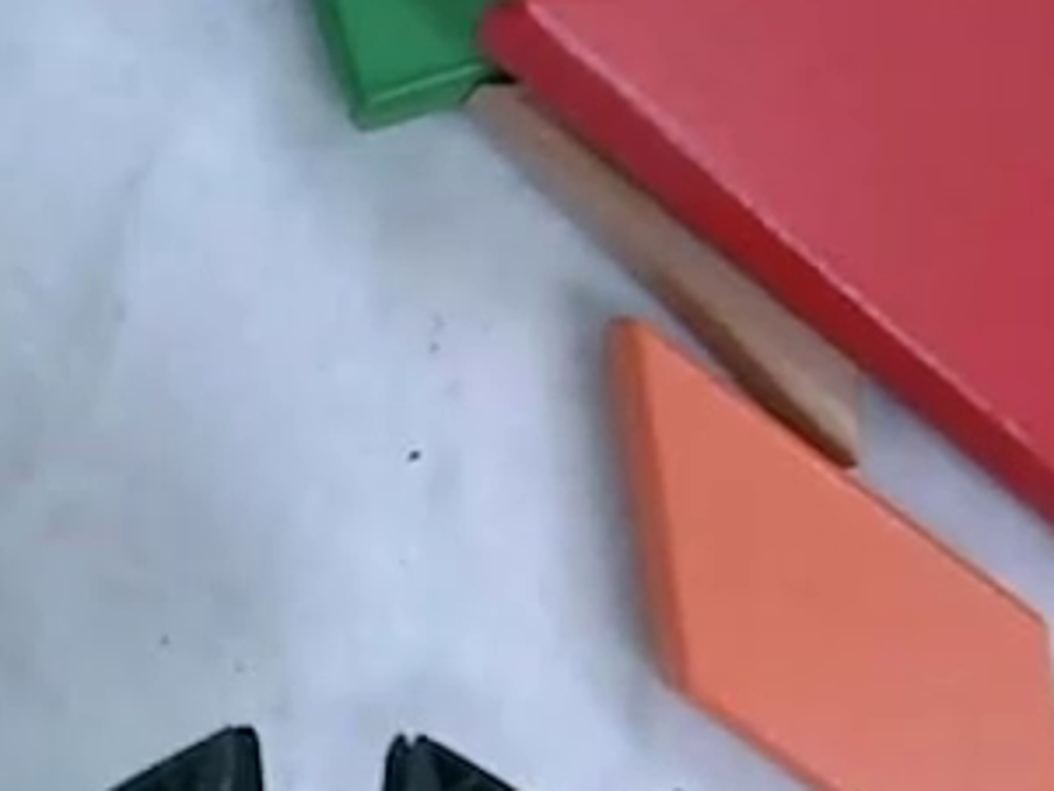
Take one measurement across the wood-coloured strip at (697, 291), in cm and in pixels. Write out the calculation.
Physical size ≈ 4.6 cm
Edge pixels: (471, 104), (859, 426)
Apparent size = √((859 - 471)² + (426 - 104)²) = 504 px
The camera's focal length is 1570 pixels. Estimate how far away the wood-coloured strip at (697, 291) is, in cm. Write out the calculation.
Depth = focal length × physical size / apparent size = 1570 × 4.6 / 504 = 14.3 cm
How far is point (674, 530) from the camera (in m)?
0.141
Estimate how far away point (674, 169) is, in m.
0.132
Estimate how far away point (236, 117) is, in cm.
14.5
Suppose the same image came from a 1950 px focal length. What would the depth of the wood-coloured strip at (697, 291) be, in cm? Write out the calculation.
Depth = focal length × physical size / apparent size = 1950 × 4.6 / 504 = 17.8 cm
